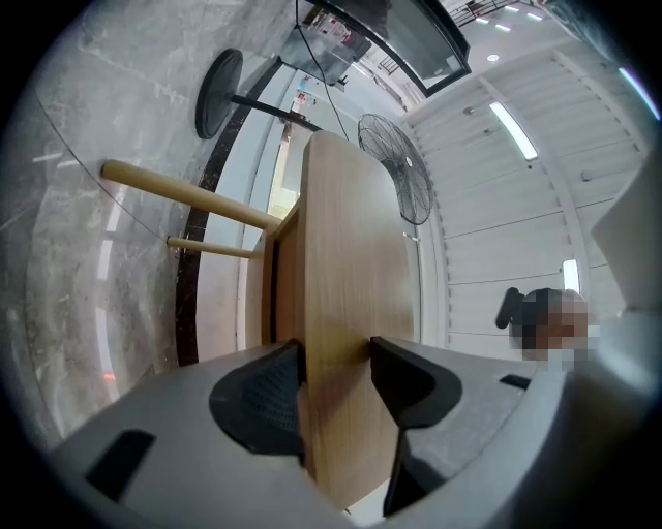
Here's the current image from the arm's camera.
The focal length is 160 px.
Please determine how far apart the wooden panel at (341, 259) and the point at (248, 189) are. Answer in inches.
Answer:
36.1
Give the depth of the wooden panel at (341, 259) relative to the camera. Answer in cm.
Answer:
10.5
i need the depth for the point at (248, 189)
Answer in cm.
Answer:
77.5
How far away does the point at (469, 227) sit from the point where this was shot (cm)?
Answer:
184.7
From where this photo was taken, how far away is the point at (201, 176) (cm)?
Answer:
62.6
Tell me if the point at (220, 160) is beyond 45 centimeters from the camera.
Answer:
yes
